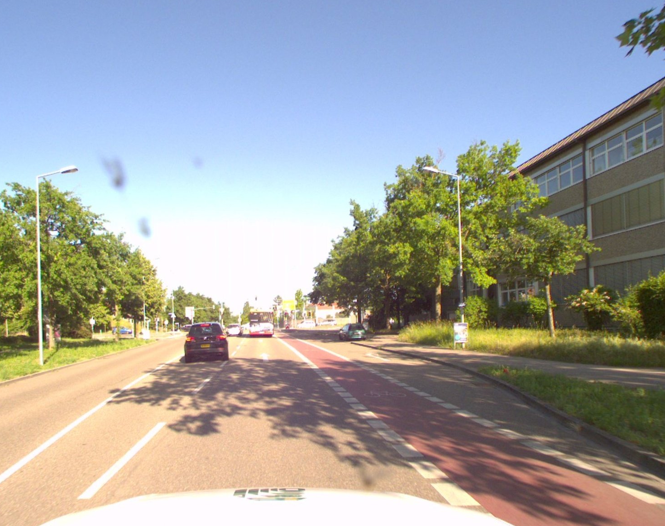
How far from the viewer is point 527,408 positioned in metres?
8.18

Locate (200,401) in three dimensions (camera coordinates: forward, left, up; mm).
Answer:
(8301, 2693, -2745)

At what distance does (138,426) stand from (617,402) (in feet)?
24.7

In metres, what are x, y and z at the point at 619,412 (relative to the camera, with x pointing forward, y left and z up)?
(6.91, -4.09, -2.18)

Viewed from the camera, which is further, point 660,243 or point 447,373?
point 660,243

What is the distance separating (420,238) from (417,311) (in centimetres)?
2165

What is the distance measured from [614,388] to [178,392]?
345 inches

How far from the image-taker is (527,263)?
19.4 meters

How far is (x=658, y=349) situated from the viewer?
13.5 m

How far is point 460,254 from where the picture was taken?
3333 centimetres

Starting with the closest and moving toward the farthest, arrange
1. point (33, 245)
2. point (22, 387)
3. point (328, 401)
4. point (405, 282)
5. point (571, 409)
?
1. point (571, 409)
2. point (328, 401)
3. point (22, 387)
4. point (33, 245)
5. point (405, 282)

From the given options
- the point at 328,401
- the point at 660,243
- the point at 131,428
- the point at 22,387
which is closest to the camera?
the point at 131,428

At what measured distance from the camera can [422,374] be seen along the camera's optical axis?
1316 cm

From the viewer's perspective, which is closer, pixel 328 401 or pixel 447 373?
pixel 328 401

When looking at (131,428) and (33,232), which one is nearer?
(131,428)

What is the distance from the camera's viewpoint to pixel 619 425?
604cm

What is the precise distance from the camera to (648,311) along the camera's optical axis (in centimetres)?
1816

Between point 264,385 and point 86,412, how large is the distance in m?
4.36

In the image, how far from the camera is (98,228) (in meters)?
25.2

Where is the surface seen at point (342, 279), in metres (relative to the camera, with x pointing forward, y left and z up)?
(40.57, -0.60, -1.58)

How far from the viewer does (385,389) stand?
1027 cm

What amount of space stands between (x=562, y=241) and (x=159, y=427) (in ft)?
58.2

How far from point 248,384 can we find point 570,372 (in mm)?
8262
